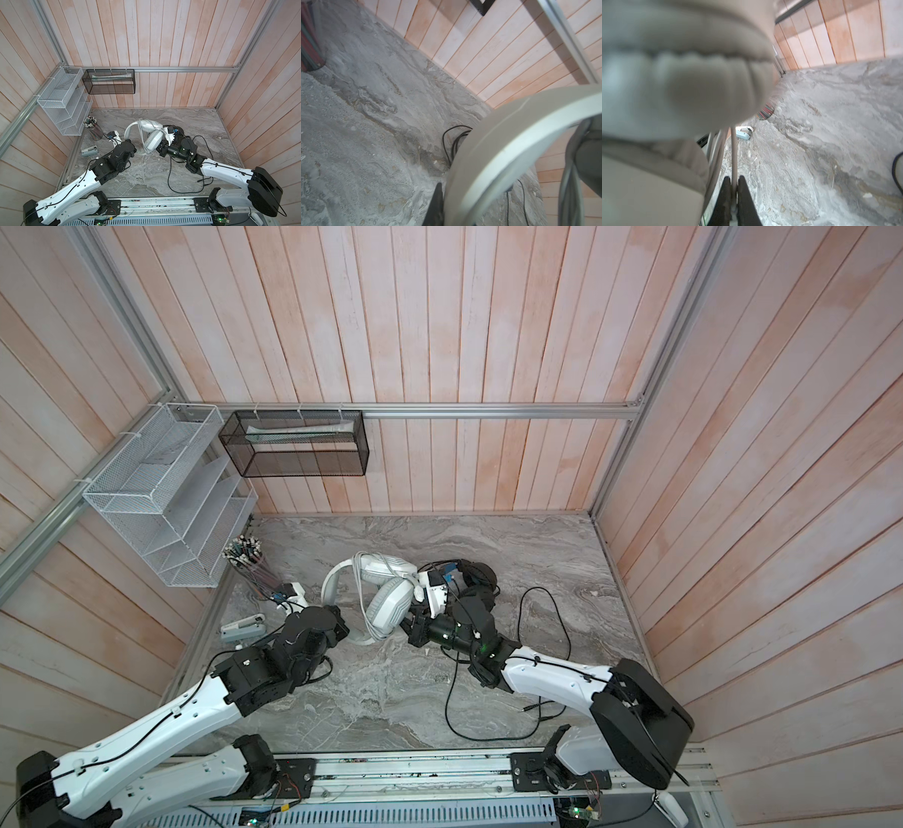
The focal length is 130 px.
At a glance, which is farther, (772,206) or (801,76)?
(801,76)

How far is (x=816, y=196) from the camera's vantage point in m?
0.291

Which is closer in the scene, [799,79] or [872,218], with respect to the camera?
[872,218]

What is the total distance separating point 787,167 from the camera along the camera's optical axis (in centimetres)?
36.6

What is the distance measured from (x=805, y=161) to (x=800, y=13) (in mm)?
529

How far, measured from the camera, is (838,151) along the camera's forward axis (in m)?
0.330

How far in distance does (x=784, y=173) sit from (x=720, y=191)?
1.055ft

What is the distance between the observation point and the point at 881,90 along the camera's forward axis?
0.380 metres

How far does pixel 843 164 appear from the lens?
0.307 meters

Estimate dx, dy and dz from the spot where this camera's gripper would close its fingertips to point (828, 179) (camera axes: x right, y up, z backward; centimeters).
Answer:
(17.4, -8.4, -20.7)

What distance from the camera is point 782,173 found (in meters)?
0.363

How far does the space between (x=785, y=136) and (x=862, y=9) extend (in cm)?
41.9

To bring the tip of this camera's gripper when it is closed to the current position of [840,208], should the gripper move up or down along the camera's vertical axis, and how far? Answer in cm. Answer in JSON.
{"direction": "down", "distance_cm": 11.4}

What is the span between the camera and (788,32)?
62.9 cm

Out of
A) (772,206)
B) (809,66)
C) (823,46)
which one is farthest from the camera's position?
(809,66)

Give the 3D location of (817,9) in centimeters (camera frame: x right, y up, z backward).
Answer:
(22.9, 35.1, -49.5)

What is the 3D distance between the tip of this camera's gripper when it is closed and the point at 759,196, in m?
0.305

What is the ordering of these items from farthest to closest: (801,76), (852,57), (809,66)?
(809,66) > (801,76) > (852,57)

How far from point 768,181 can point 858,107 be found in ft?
0.997

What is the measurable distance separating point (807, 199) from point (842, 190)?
0.220ft

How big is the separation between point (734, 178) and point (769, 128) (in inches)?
17.03

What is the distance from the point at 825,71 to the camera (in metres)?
0.558

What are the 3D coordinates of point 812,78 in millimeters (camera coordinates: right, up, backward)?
(245, 140, -583)

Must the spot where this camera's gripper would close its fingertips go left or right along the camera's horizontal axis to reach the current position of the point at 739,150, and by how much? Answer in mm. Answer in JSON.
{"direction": "left", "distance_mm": 42}

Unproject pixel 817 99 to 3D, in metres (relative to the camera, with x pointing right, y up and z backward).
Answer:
(0.218, 0.043, -0.479)

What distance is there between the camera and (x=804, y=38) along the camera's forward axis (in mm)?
599

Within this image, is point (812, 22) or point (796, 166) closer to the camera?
point (796, 166)
